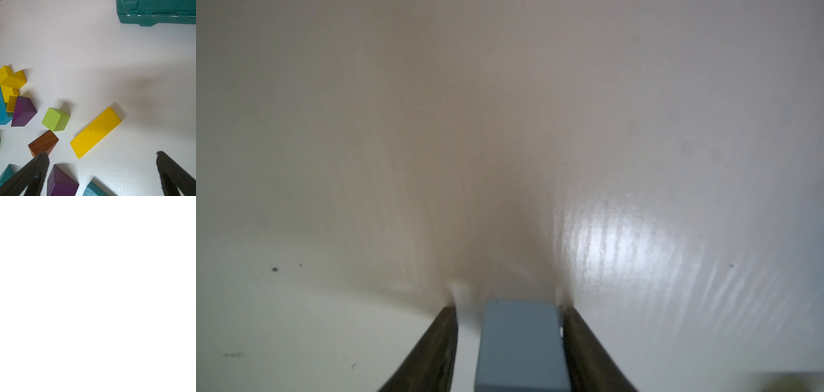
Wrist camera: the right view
Distance of the pale-blue cube at (522, 346) from the gripper fingertips?
[A] 8 cm
[B] 4 cm
[C] 2 cm
Answer: C
